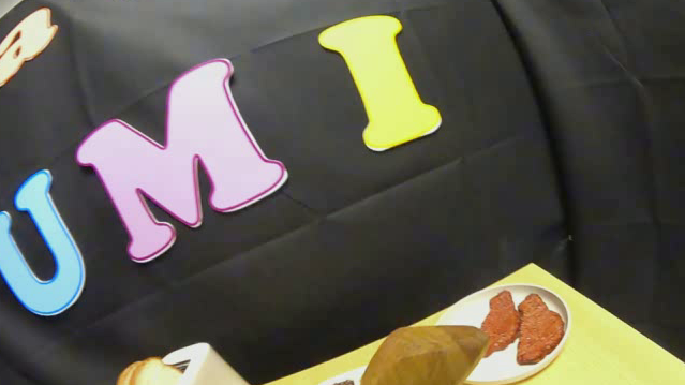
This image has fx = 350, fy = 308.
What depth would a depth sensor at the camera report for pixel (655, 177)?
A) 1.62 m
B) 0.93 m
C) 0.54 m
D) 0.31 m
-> C) 0.54 m
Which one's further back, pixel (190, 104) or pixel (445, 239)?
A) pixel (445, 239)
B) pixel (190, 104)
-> A) pixel (445, 239)
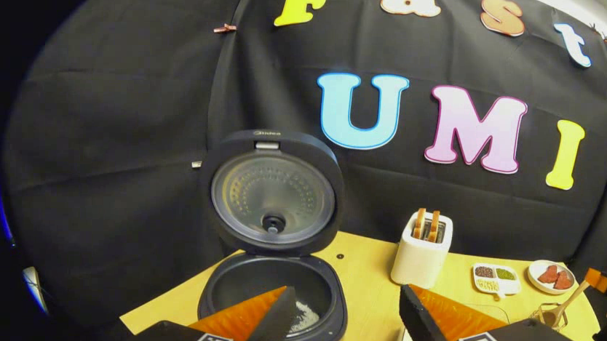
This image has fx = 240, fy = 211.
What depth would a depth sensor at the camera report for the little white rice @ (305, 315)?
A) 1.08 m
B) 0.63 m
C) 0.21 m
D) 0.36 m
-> D) 0.36 m
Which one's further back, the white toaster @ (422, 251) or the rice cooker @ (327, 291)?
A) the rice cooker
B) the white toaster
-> B) the white toaster
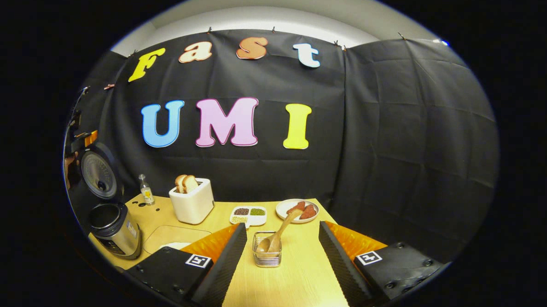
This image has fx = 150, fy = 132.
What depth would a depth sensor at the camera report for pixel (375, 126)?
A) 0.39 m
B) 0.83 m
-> B) 0.83 m
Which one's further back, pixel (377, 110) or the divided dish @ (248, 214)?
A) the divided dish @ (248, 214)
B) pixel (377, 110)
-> B) pixel (377, 110)
